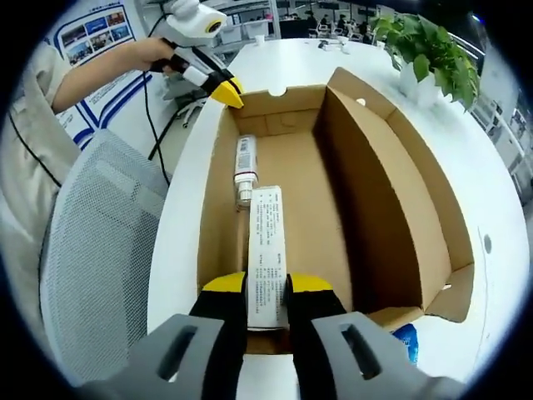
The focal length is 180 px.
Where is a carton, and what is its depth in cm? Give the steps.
Position in the image: (266, 242)
Opposite edges: (247, 259), (286, 258)
Apparent size = √((286 − 247)² + (259 − 258)²) = 39 px
Actual size ≈ 2.7 cm
Distance = focal length × actual size / apparent size = 180 × 2.7 / 39 = 12.5 cm
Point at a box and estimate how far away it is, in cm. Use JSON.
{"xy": [216, 208], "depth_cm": 15.8}
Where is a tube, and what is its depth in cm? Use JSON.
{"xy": [244, 171], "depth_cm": 22.2}
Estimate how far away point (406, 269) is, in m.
0.092
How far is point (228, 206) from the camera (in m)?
0.188
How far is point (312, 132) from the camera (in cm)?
28.3
